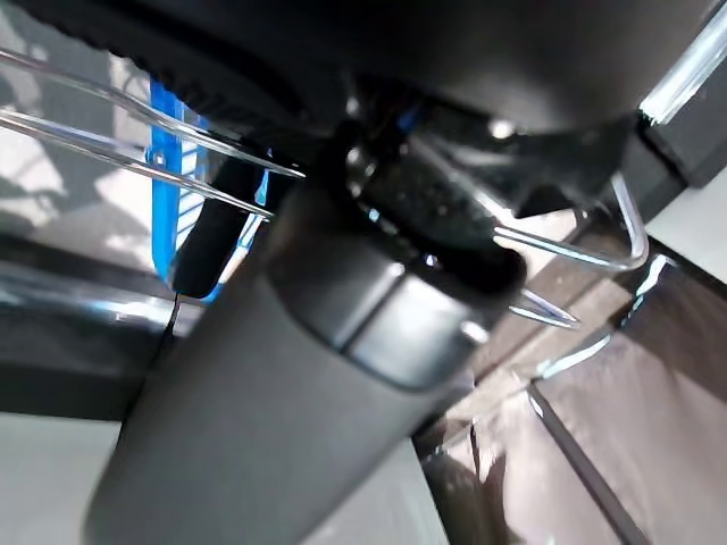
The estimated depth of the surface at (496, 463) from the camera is 101 centimetres.
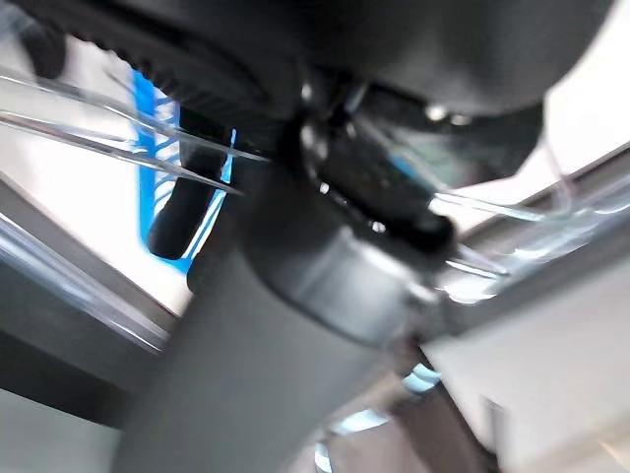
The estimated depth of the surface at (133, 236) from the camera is 61 centimetres.
